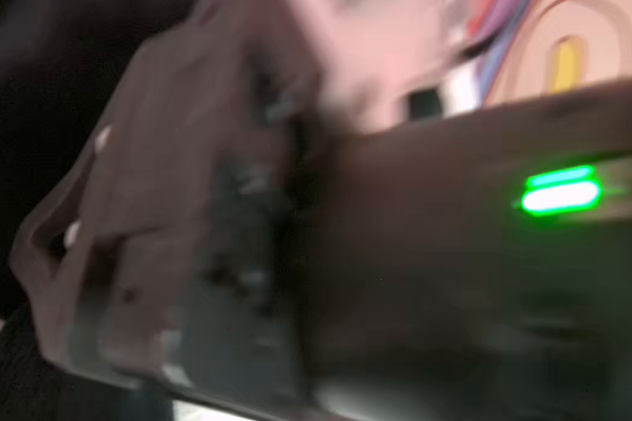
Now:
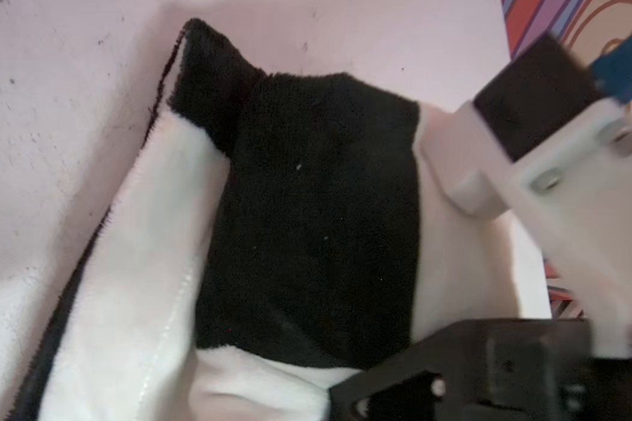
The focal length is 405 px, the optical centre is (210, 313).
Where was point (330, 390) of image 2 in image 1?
moved
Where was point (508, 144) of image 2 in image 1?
moved
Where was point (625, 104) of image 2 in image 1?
moved
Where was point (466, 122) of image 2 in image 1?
moved
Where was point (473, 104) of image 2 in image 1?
moved
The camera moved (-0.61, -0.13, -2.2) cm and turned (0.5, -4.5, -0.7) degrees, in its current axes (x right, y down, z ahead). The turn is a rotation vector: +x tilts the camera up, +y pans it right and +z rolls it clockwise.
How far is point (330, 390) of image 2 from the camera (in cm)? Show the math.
Same point in image 1: it moved, so can't triangulate
Depth ≈ 16.9 cm
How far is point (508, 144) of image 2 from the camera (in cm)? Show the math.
Same point in image 1: it moved, so can't triangulate
Depth ≈ 13.8 cm
